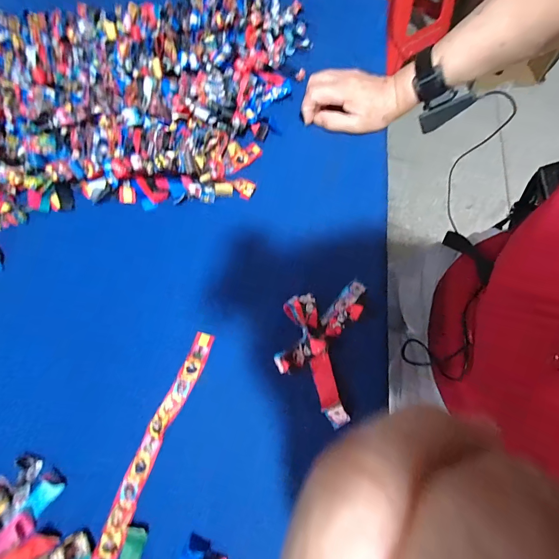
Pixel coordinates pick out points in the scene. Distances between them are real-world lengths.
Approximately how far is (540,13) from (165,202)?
464 mm

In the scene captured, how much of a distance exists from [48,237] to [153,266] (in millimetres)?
156

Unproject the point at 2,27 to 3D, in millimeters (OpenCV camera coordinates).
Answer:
(-525, -477, 606)

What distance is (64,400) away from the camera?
0.374m

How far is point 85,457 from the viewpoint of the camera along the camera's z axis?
333 mm

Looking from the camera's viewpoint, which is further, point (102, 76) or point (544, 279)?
point (102, 76)

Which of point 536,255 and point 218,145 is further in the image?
point 218,145

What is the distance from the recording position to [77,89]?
524mm

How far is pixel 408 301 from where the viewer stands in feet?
1.790

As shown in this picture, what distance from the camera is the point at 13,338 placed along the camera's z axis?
16.19 inches

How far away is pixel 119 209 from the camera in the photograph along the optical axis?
0.457 metres

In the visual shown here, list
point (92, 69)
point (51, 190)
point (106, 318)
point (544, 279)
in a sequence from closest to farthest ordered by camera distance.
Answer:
point (544, 279) → point (106, 318) → point (51, 190) → point (92, 69)

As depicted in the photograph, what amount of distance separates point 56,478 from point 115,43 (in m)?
0.659

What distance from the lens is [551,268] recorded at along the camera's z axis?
0.248 metres

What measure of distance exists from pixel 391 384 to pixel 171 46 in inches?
25.73

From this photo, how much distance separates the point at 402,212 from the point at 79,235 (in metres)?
1.111

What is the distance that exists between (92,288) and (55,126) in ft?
0.906

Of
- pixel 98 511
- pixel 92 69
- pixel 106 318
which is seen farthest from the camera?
pixel 92 69

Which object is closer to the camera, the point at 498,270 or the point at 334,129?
the point at 498,270

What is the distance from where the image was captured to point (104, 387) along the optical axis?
0.389 meters

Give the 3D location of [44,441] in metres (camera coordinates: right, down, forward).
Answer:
(-0.253, 0.175, 0.346)

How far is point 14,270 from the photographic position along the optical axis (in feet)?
1.455

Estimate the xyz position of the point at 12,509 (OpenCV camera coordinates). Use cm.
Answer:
(-26.1, 22.5, 31.3)
